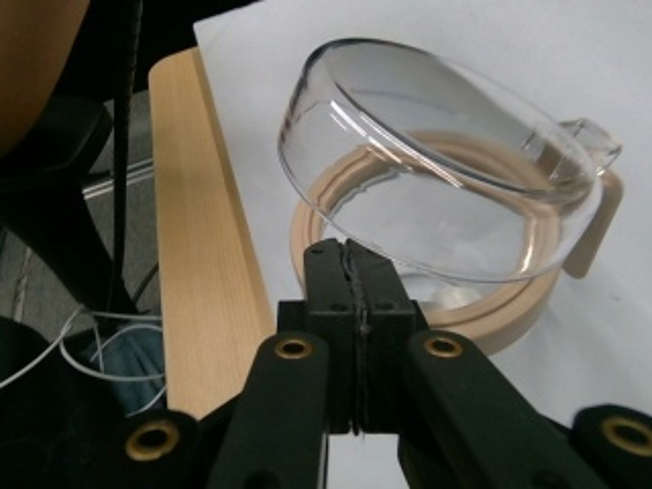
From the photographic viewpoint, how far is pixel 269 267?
247 millimetres

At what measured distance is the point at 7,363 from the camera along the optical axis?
239 mm

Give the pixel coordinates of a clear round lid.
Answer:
(432, 153)

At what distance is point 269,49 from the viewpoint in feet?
1.216

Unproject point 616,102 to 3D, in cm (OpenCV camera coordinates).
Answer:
(17.5, -8.6, 27.4)

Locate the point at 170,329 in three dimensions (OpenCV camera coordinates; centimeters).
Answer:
(-9.0, 4.9, 25.2)

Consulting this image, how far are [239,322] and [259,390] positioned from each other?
0.628ft

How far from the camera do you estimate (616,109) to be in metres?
0.271

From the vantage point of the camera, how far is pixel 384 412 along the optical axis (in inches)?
3.04

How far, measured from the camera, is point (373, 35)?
357 millimetres

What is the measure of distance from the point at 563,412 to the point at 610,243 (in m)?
0.090

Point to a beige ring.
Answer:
(498, 306)

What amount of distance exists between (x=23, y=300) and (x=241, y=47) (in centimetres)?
96.4

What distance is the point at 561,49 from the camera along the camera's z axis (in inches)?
12.27

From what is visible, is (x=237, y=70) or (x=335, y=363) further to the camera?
(x=237, y=70)

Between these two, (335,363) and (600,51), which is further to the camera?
(600,51)

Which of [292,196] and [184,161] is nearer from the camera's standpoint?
[292,196]

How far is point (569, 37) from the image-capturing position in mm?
318
